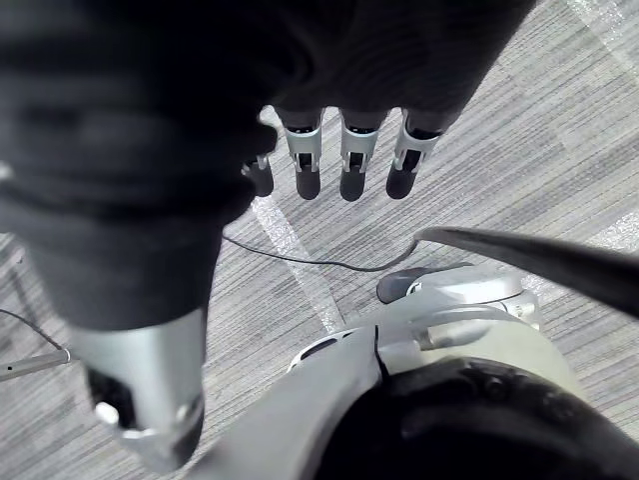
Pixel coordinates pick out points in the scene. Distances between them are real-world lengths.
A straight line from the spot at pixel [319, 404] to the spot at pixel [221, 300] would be 63.7 cm long.
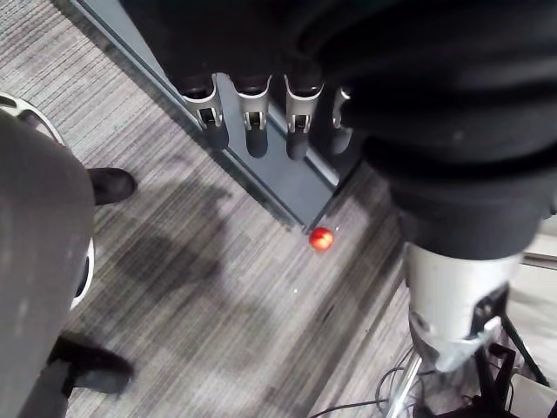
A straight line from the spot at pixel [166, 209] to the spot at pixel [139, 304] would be 21.1 cm long.
